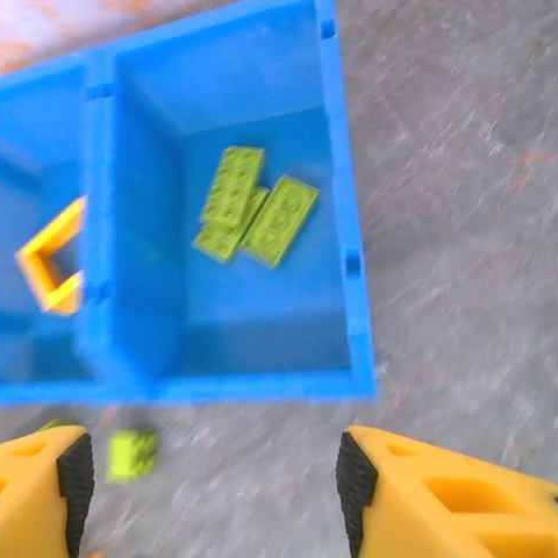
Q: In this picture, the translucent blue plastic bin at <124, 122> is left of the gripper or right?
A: Left.
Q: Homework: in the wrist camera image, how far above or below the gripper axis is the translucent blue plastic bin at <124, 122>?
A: Up 3.1 cm.
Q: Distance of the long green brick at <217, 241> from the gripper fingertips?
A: 26.7 cm.
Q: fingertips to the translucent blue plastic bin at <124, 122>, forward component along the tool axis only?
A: 25.2 cm.
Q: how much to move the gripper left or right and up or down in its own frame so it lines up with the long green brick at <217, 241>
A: Right 0.3 cm; down 5.8 cm.
